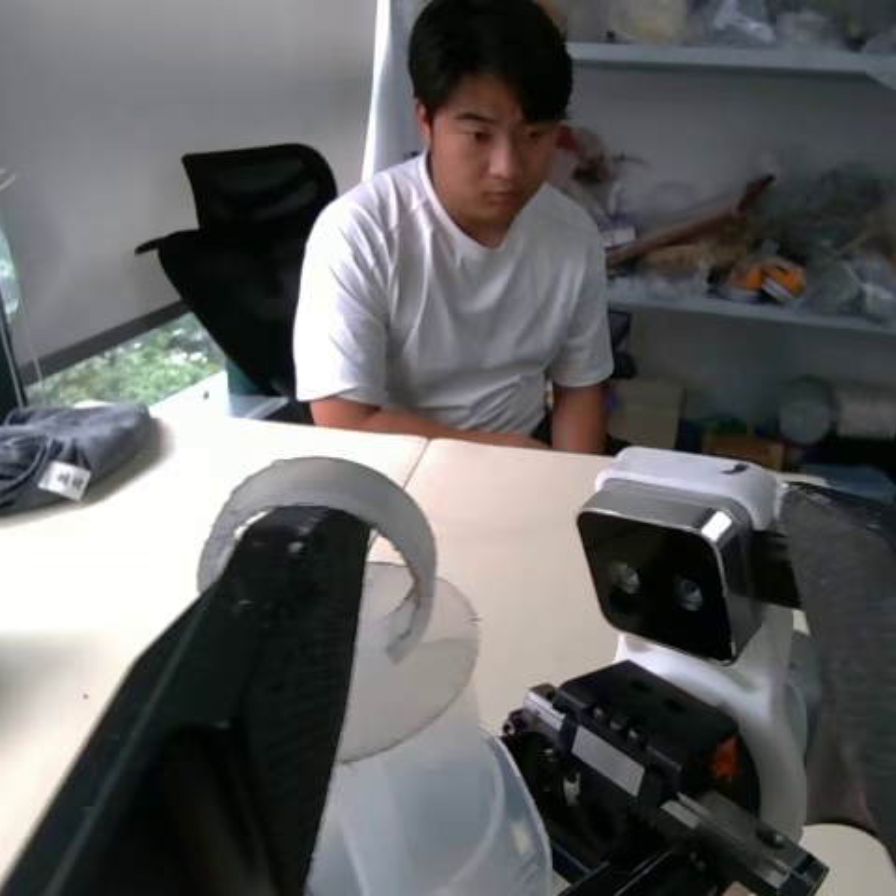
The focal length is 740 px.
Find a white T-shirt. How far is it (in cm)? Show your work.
Location: (435, 325)
Edges: (303, 268), (606, 322)
Size in the image = √((606 - 303)² + (322 - 268)²) = 308 px
Real size ≈ 45.7 cm
Depth = focal length · real size / size in the image = 740 · 45.7 / 308 = 109.8 cm
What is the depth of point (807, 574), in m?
0.098
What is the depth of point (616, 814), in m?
0.171
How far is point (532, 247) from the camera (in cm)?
102.8
